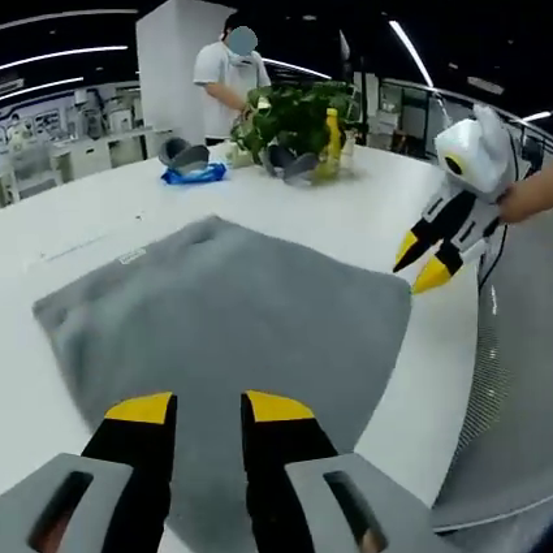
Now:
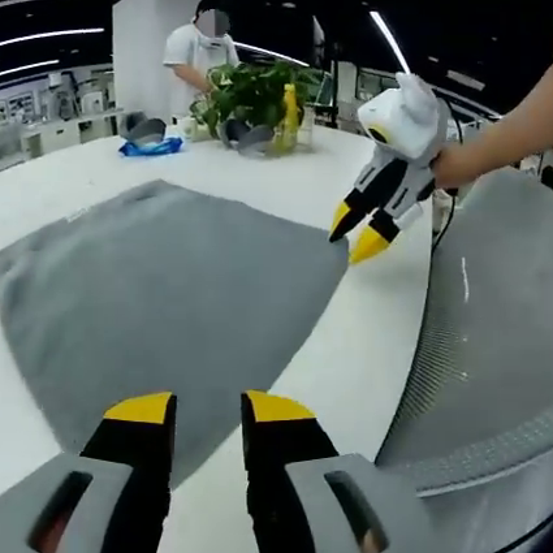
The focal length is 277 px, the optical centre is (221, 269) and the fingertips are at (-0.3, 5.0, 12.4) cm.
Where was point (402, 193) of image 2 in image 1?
[470, 226]
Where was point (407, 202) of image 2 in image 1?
[474, 236]
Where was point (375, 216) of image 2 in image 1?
[441, 248]
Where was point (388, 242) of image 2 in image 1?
[450, 275]
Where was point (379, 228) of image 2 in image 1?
[444, 259]
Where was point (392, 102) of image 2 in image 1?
[469, 133]
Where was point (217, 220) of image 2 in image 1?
[282, 265]
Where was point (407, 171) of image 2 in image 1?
[475, 204]
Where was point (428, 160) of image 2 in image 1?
[497, 196]
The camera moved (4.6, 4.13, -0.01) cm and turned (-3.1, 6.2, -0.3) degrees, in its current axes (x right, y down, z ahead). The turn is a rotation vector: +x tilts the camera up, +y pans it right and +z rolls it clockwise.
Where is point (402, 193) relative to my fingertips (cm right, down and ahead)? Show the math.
Match in image 1: (470, 226)
Lens distortion: too large to triangulate
Depth ≈ 22.4 cm
Right of the camera ≈ 18.1 cm
Down from the camera ≈ -7.6 cm
Offset = (right, down, depth) − fingertips = (18.1, -7.6, 22.4) − (-0.3, 5.0, 12.4) = (18.4, -12.6, 10.0) cm
Would the fingertips close on that exact spot? no
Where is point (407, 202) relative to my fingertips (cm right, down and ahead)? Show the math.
Match in image 1: (474, 236)
Lens distortion: too large to triangulate
Depth ≈ 21.8 cm
Right of the camera ≈ 18.2 cm
Down from the camera ≈ -6.5 cm
Offset = (right, down, depth) − fingertips = (18.2, -6.5, 21.8) − (-0.3, 5.0, 12.4) = (18.5, -11.5, 9.4) cm
Would the fingertips close on that exact spot? no
